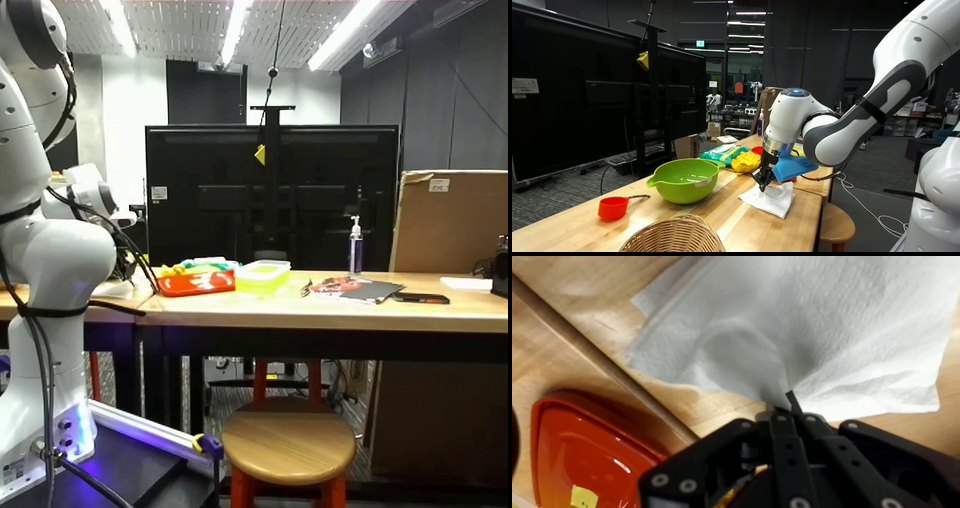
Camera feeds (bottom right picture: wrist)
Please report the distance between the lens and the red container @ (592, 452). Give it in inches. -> 7.4in
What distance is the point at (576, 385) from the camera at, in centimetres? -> 17.5cm
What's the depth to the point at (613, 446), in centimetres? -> 17.6cm
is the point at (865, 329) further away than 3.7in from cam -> Yep
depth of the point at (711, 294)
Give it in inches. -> 5.0in
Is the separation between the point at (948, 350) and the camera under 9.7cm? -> Nope
